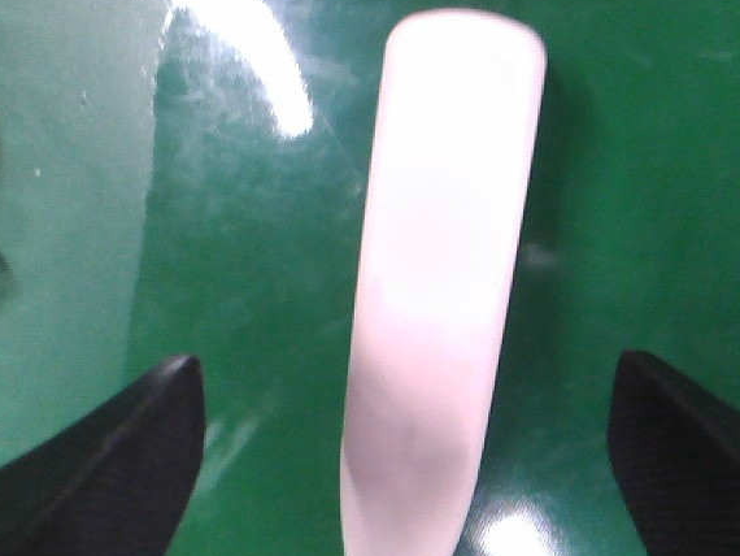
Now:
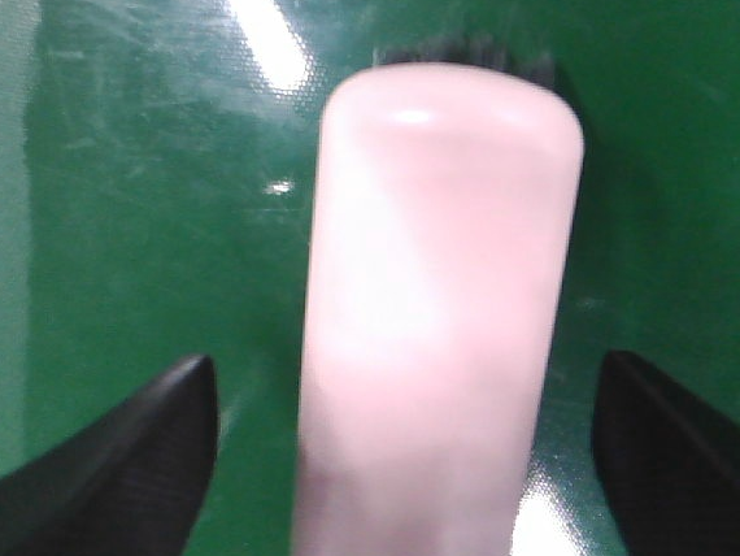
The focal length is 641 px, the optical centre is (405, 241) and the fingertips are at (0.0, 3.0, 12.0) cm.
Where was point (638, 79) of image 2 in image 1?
[592, 49]
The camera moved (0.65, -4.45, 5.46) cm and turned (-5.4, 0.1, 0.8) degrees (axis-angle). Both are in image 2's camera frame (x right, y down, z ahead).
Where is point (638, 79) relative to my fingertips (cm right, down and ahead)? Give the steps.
Same point in image 1: (592, 49)
Lens distortion: small
With the camera's turn undone = (592, 49) rotated by (5.4, -0.1, -0.8) degrees = (594, -22)
Parallax in y = -22 - 79 = -101 px
Pixels from centre = -22 - 241 = -263 px
Depth = (focal length × move down - pixels from centre × move ahead) / parallax = (641 × (-4.45) - (-263) × 5.46) / (-101) = (-2852.45 - (-1435.98)) / (-101) = -1416.47 / (-101) = 14.0 cm
Right of the camera = (x - centre x) × depth / focal length = (638 - 405) × 14.0 / 641 = 5.1 cm
Down from the camera = (y - centre y) × depth / focal length = (79 - 241) × 14.0 / 641 = -3.5 cm
Offset = (right, down, depth) - fingertips = (5.1, -3.5, 14.0) - (0.0, 3.0, 12.0) = (5.1, -6.5, 2.0) cm
Is that point where the fingertips would close? no
